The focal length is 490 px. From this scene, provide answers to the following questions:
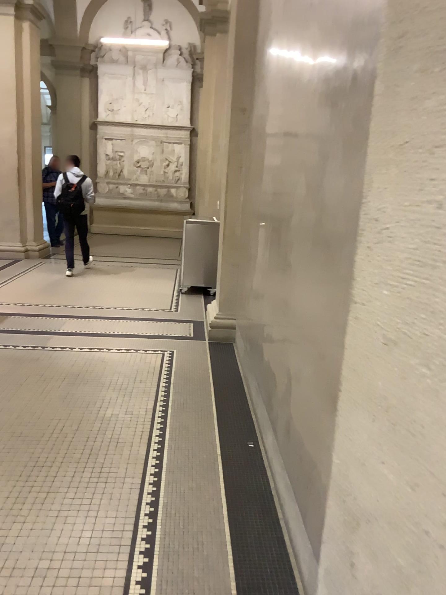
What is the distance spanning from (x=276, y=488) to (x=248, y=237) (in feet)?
7.43

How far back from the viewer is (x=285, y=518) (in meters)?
2.23

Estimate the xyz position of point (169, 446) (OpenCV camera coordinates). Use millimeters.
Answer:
(-315, 870, 2855)

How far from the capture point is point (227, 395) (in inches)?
142

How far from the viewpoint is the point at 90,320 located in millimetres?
4754

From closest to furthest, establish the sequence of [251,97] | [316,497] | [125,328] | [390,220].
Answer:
[390,220], [316,497], [251,97], [125,328]

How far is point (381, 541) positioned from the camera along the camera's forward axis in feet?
2.53

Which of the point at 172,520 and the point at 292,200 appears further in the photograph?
the point at 292,200

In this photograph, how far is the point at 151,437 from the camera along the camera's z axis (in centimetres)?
293

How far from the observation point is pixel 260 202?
3.41 meters

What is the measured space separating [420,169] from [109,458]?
2.42 meters

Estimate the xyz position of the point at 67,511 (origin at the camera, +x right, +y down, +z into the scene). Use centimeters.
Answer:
(-71, 98, 224)

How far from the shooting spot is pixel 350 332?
936mm

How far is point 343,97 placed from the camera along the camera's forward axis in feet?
5.39

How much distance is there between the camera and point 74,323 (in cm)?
472

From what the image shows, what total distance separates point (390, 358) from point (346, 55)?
49.1 inches

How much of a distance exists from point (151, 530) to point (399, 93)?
2.02 meters

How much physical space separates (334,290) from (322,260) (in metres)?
0.21

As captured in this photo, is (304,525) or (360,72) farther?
(304,525)

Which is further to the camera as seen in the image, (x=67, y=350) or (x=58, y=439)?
(x=67, y=350)

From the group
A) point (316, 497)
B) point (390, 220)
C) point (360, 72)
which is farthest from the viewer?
point (316, 497)

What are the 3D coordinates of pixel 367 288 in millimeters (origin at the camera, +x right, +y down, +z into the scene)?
(250, -13, 863)

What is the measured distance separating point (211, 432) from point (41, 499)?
1.08 meters
